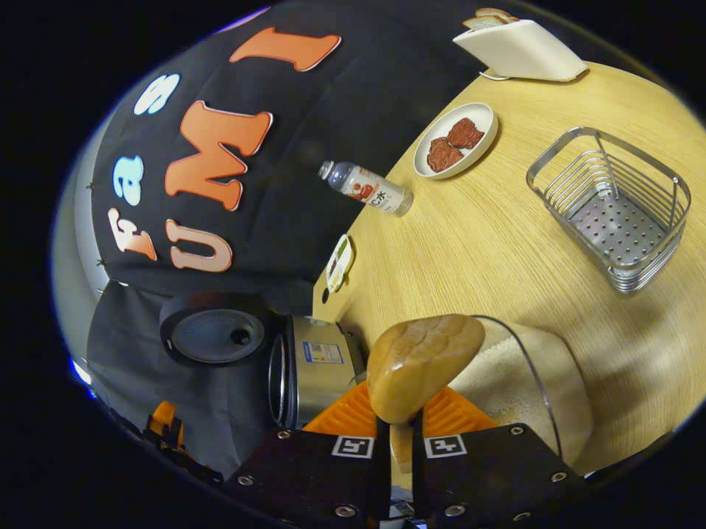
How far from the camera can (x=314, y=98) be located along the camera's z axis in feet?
1.48

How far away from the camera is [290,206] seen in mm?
725

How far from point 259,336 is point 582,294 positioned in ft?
1.65

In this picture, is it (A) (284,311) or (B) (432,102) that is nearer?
(B) (432,102)

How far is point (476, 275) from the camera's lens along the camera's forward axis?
255 millimetres

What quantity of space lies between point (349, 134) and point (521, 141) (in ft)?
1.47

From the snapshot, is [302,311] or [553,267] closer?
[553,267]

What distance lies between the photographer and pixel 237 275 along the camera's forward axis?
0.96 metres

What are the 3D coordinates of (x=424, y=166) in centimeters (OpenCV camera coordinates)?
(13.3, -22.2, 41.4)

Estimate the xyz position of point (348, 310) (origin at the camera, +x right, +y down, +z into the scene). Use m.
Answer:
(-0.012, 0.132, 0.592)

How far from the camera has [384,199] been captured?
0.43 metres

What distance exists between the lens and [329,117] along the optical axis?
50.2 cm

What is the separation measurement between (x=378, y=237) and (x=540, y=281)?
0.41 meters

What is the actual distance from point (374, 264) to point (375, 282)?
0.06 metres

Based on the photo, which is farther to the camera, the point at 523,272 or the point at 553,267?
the point at 523,272

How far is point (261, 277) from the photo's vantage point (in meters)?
0.98

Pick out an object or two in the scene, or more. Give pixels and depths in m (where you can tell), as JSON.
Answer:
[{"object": "clear rice container", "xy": [535, 381]}, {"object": "open rice cooker", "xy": [306, 368], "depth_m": 0.304}]

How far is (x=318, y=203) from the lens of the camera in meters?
0.73
